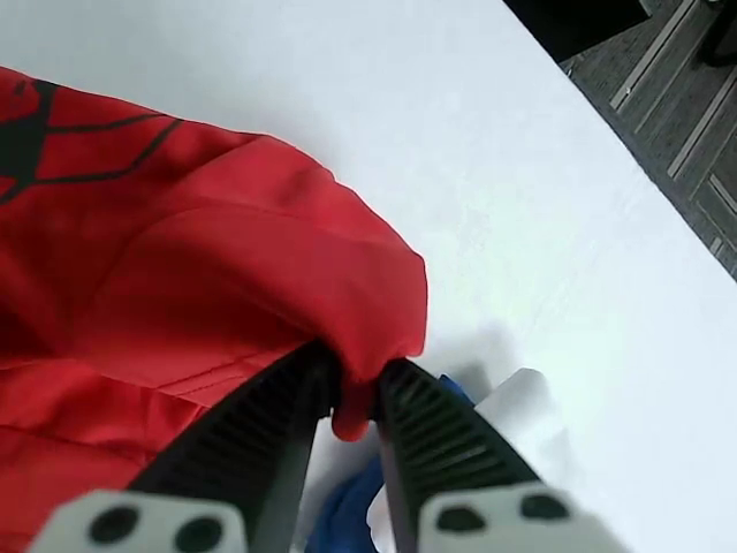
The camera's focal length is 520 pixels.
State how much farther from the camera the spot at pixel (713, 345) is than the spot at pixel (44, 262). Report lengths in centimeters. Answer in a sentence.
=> The spot at pixel (713, 345) is 16.9 cm farther back.
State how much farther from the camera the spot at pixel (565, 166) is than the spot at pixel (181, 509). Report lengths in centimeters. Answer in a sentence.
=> The spot at pixel (565, 166) is 24.5 cm farther back.
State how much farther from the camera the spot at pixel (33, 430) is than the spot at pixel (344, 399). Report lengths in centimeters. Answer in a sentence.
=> The spot at pixel (33, 430) is 6.0 cm farther back.
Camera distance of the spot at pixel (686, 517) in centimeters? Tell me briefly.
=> Roughly 34.3 cm.
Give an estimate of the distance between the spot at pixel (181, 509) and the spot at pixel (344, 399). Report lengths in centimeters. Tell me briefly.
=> 6.0 cm
